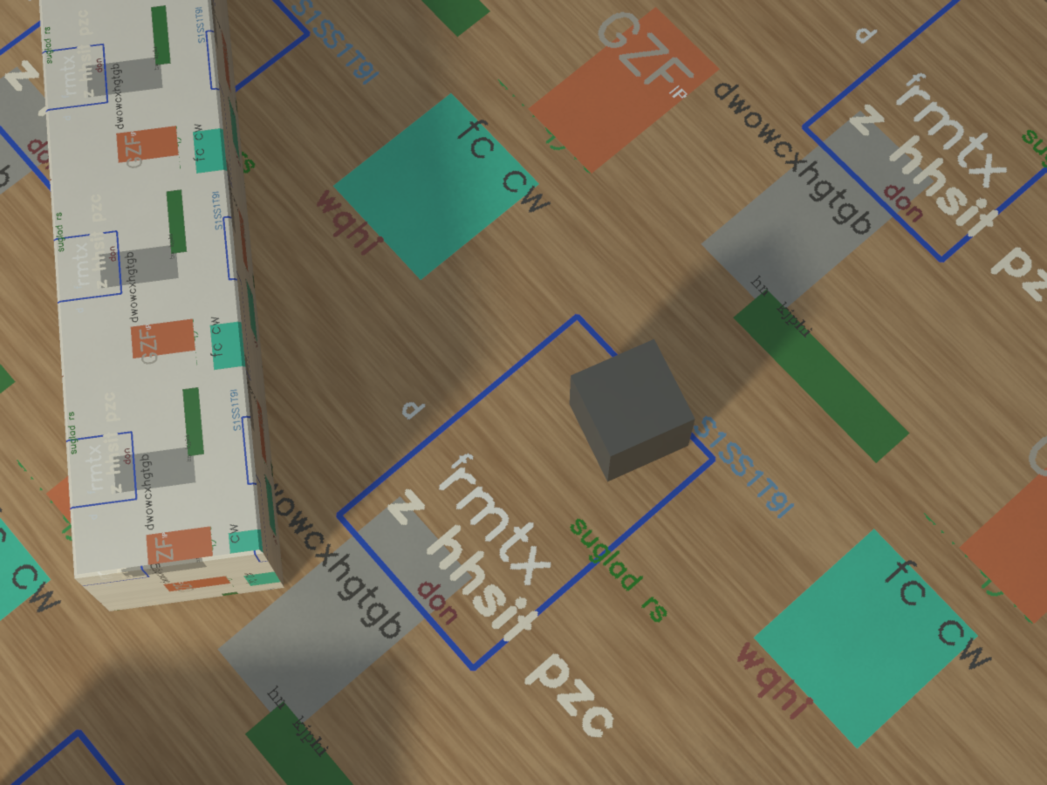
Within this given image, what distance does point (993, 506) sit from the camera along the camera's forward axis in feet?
1.699

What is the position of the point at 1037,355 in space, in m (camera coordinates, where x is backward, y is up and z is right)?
(-0.532, 0.011, 0.146)

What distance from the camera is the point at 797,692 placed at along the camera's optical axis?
1.648 ft

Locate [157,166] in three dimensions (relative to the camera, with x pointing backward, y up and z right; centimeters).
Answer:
(-50.7, 6.1, -9.9)

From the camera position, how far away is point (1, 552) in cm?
51.7

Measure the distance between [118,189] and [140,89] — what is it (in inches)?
1.20

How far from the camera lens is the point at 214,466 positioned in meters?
0.480

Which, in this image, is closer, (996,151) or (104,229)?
(104,229)

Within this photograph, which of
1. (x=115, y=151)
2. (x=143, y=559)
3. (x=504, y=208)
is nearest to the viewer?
(x=143, y=559)

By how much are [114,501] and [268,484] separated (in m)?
0.046

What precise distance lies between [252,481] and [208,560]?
0.023 m

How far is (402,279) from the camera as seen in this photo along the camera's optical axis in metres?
0.541

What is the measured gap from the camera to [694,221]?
21.50 inches

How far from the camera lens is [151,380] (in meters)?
0.488

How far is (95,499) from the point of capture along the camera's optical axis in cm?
47.8

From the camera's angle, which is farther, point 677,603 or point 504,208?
point 504,208

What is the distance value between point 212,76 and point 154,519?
0.126 m
